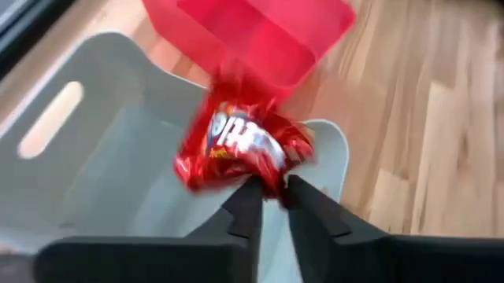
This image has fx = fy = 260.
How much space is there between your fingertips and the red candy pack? 0.027 m
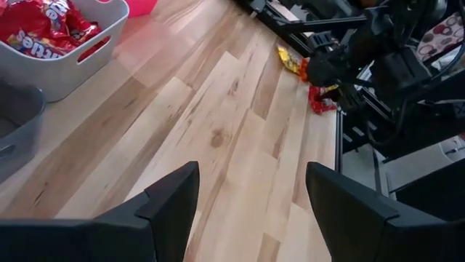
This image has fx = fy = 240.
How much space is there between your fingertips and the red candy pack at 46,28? 0.277 m
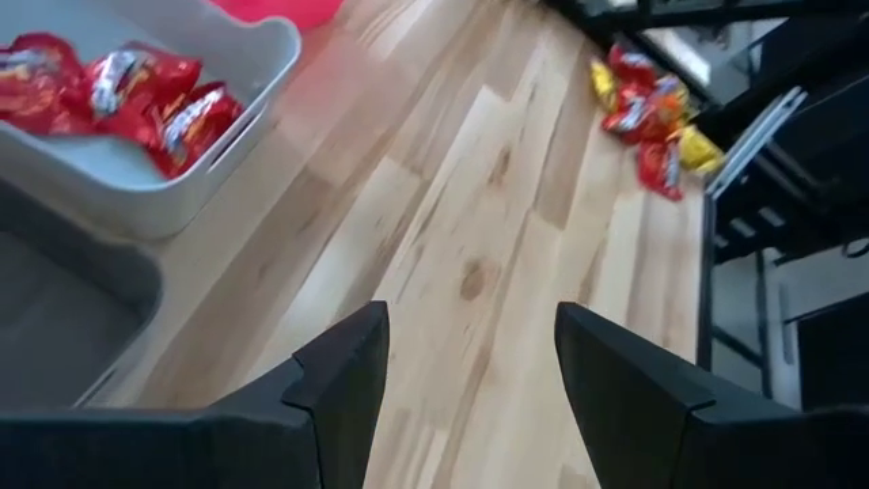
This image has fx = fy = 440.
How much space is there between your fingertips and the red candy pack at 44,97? 0.280 m
